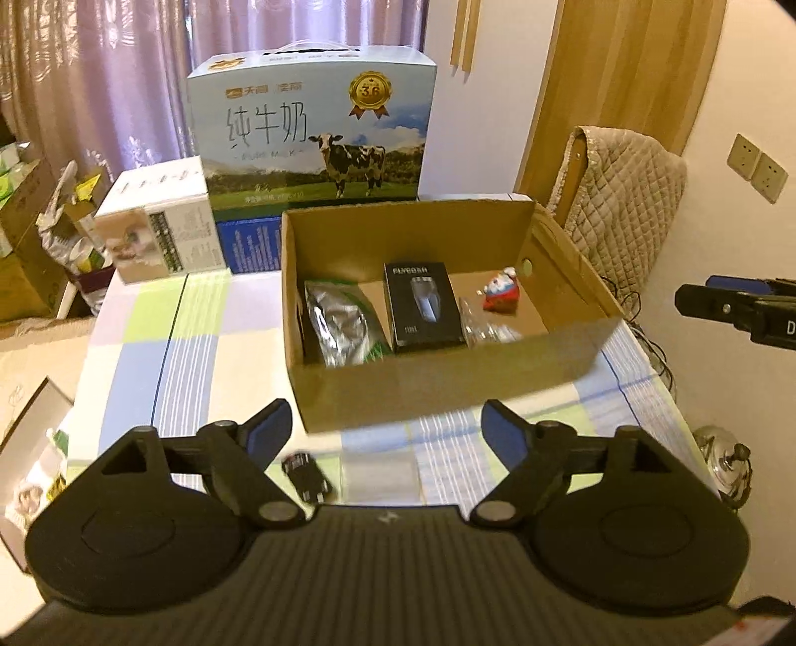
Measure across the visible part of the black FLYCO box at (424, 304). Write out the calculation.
Physical size ≈ 8.3 cm
Opposite edges: (387, 310), (456, 300)
Size in the image = √((456 - 387)² + (310 - 300)²) = 70 px
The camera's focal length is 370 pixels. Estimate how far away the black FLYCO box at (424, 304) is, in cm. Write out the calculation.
Depth = focal length · physical size / size in the image = 370 · 8.3 / 70 = 43.9 cm
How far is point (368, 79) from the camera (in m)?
0.34
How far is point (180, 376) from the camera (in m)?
0.39
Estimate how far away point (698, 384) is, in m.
0.73
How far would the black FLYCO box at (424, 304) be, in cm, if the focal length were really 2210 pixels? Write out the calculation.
Depth = focal length · physical size / size in the image = 2210 · 8.3 / 70 = 262.0 cm
